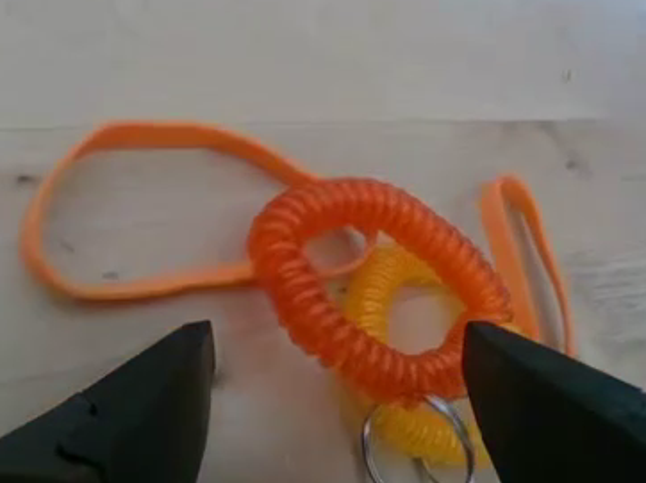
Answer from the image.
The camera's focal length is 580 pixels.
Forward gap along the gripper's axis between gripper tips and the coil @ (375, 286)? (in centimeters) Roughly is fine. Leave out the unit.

2

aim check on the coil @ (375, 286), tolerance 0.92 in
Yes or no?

yes

